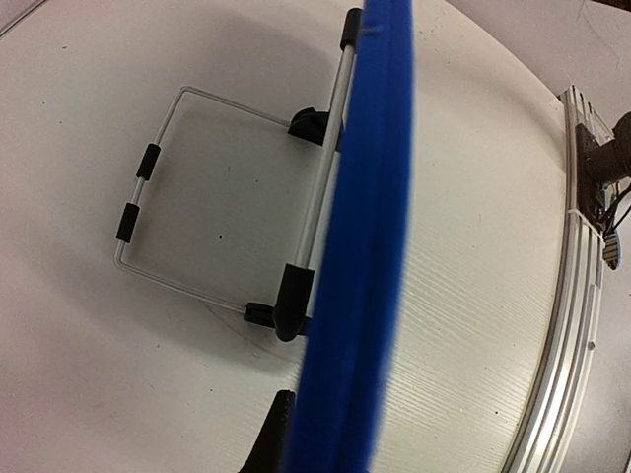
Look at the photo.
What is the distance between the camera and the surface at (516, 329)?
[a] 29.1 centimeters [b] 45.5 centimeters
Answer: [a] 29.1 centimeters
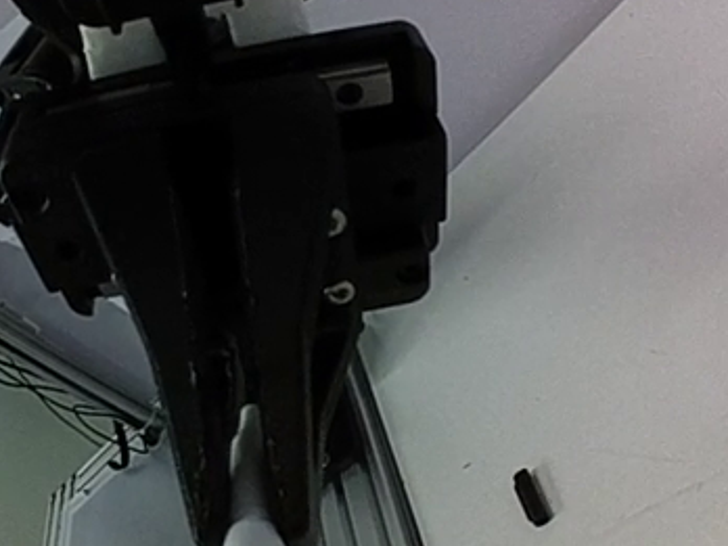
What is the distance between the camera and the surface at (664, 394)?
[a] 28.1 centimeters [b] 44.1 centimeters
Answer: [b] 44.1 centimeters
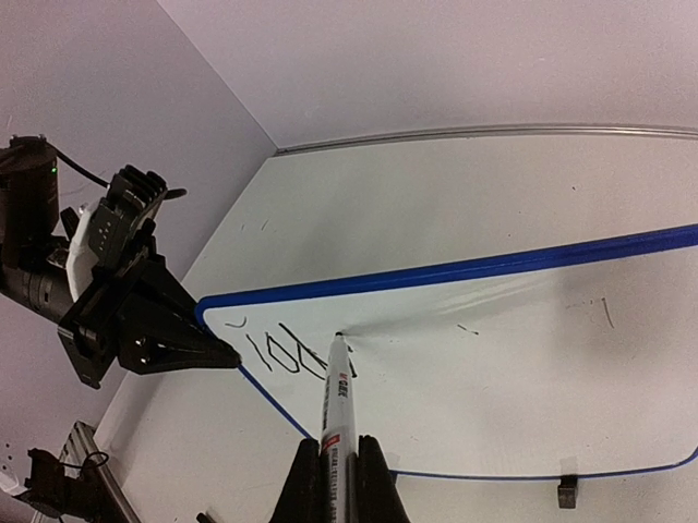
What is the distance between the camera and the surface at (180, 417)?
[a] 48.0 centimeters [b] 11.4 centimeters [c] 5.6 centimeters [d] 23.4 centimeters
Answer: [a] 48.0 centimeters
